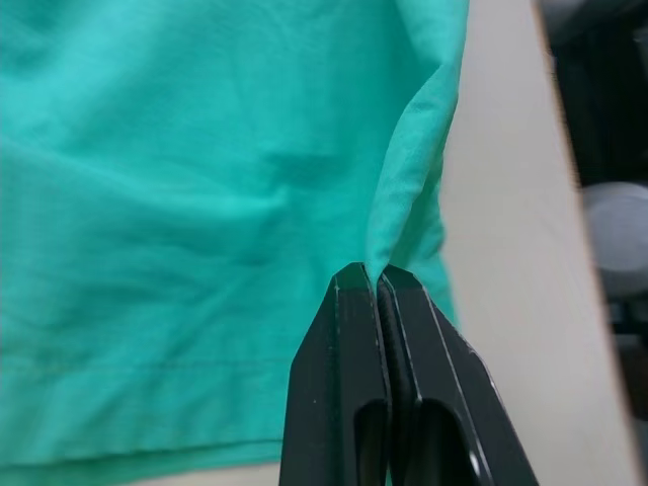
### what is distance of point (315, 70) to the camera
13.5 cm

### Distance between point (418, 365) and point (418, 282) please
2.1 cm

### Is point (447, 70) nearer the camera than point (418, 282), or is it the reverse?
Point (418, 282)

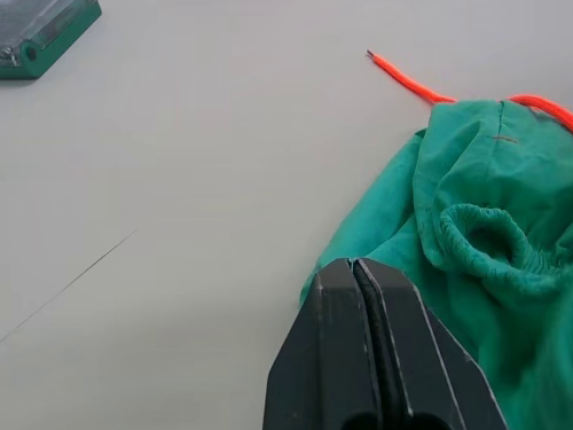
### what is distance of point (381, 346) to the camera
6.4 cm

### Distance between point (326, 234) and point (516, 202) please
8.8 cm

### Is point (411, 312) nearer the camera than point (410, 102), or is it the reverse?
Point (411, 312)

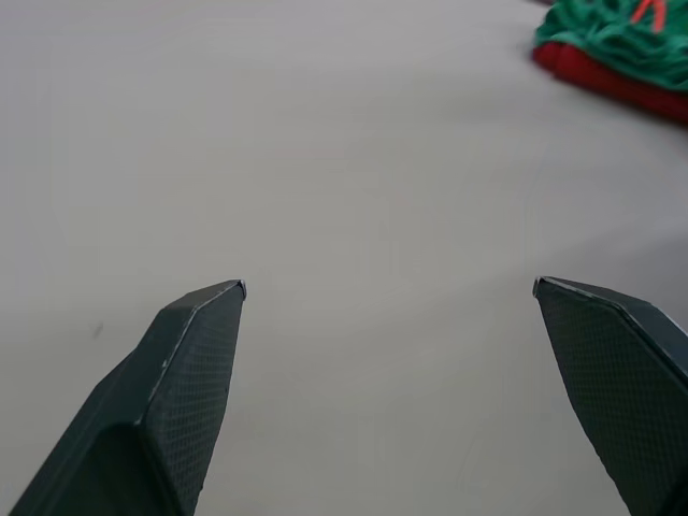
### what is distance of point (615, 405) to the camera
7.1 cm

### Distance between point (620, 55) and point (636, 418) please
50.9 cm

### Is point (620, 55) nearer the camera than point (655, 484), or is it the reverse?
Point (655, 484)

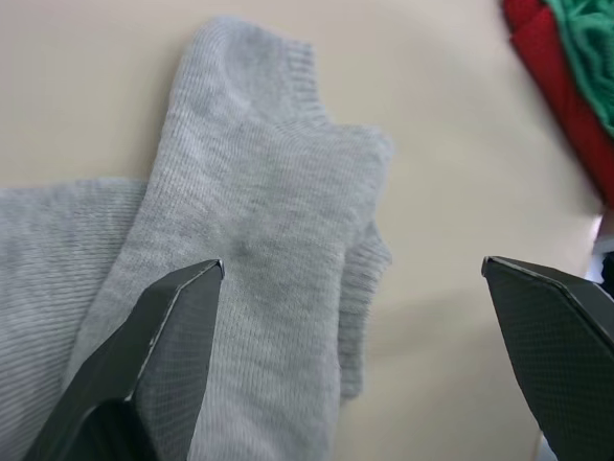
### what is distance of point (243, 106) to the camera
12.4 cm

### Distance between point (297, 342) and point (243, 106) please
7.1 cm

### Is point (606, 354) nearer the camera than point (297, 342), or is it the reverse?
Point (606, 354)

